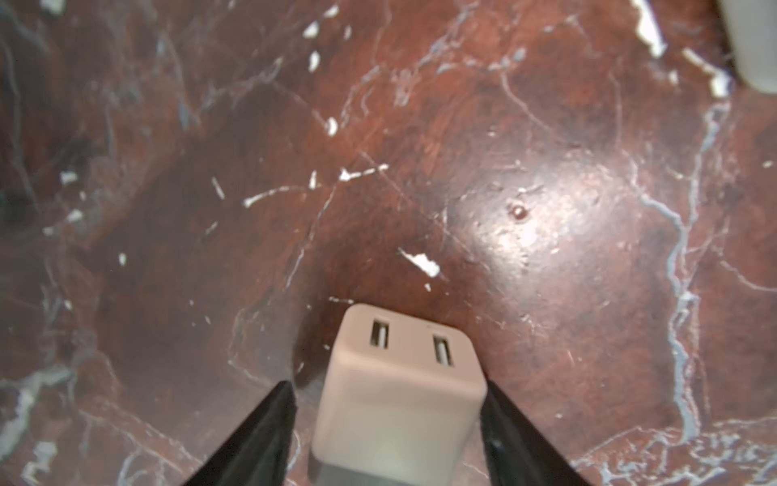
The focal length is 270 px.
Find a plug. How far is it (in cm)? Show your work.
Pixel: (403, 395)
Endpoints: (325, 379), (477, 416)
Apparent size = √((477 − 325)² + (416 − 379)²) = 156 px
True size ≈ 4.0 cm
Distance = focal length × true size ÷ apparent size = 270 × 4.0 ÷ 156 = 6.9 cm
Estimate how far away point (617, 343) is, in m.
0.088
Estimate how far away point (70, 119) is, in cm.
7.6
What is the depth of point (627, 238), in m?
0.077
